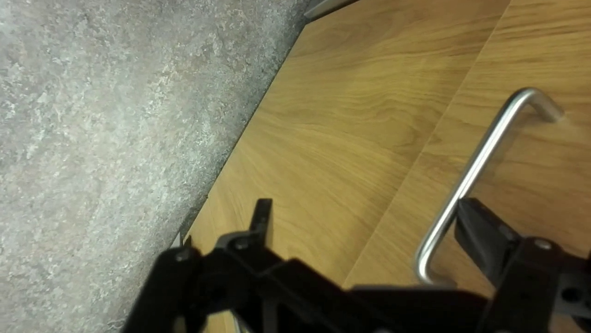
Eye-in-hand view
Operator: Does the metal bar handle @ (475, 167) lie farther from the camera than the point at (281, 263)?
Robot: Yes.
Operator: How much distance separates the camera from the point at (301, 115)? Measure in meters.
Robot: Maybe 0.528 meters.
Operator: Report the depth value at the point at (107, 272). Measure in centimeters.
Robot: 86.9 centimeters.
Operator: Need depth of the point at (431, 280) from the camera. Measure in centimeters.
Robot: I'd say 16.7 centimeters.
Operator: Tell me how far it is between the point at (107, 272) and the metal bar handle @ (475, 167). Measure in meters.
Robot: The distance is about 0.948 meters.
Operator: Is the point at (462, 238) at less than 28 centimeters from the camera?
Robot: Yes.
